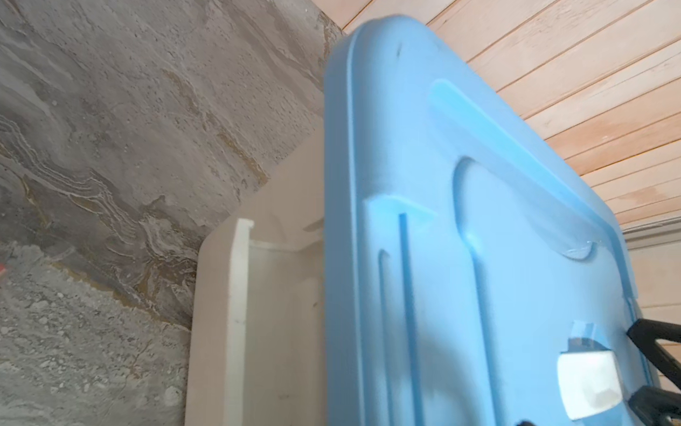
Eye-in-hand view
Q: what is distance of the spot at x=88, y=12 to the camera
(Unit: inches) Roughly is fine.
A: From the lens, the spot at x=88, y=12 is about 9 in away.
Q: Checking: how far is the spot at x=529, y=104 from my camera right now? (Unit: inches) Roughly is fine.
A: Looking through the camera, the spot at x=529, y=104 is about 21 in away.
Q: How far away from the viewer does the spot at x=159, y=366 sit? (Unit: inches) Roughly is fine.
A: The spot at x=159, y=366 sits 8 in from the camera.
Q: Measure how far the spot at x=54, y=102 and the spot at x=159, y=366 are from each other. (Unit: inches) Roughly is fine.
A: In the real scene, the spot at x=54, y=102 and the spot at x=159, y=366 are separated by 6 in, point to point.
